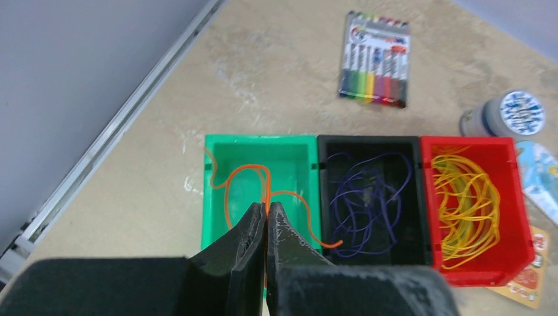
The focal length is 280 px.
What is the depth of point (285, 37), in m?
0.419
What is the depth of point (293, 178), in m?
0.377
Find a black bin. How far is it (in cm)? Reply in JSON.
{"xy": [359, 190], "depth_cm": 37.9}
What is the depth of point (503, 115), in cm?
34.9
